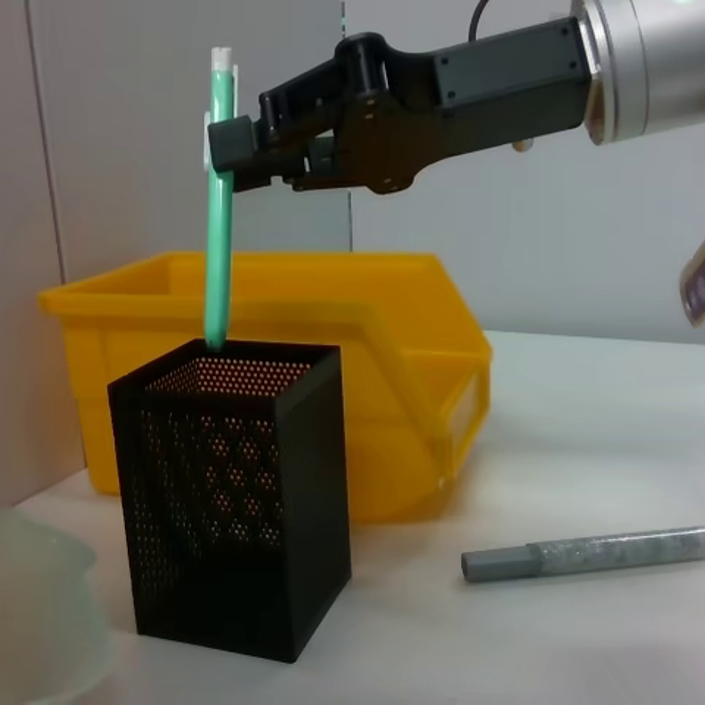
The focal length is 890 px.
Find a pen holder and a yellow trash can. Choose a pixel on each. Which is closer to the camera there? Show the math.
Pen holder: pixel (231, 434), depth ≈ 33.3 cm
Yellow trash can: pixel (407, 334), depth ≈ 55.0 cm
Comparison: 33.3 < 55.0
Closer to the camera: pen holder
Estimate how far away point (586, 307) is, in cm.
82.1
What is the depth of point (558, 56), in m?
0.315
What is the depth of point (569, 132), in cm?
78.4
